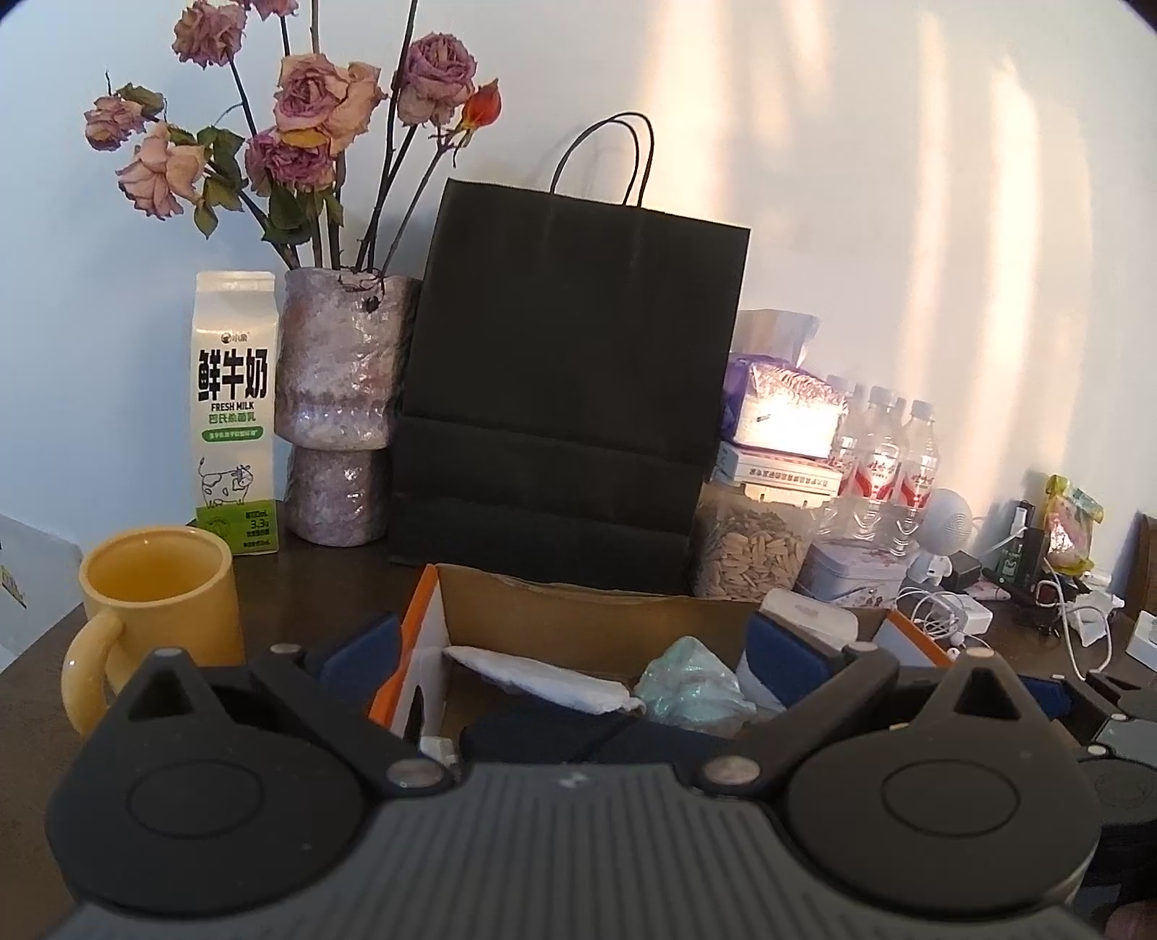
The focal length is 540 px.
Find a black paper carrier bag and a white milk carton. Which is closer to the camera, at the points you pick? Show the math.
Black paper carrier bag: pixel (560, 419), depth ≈ 43.5 cm
White milk carton: pixel (235, 314), depth ≈ 34.5 cm
Depths: 34.5 < 43.5
Closer to the camera: white milk carton
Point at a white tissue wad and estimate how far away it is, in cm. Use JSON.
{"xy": [564, 687], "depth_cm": 25.2}
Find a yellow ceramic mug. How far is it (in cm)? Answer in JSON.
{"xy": [158, 586], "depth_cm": 25.6}
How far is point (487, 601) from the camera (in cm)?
32.0
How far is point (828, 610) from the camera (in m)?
0.310
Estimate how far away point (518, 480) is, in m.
0.447
